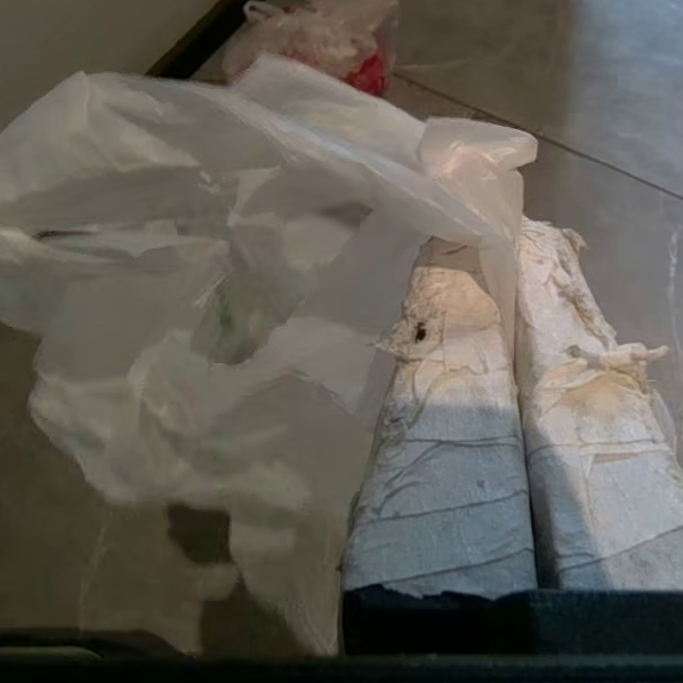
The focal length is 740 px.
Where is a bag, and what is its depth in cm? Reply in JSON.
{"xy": [334, 31], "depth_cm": 85.1}
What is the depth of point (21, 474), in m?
0.729
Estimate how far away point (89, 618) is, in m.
0.662
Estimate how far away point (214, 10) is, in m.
0.972
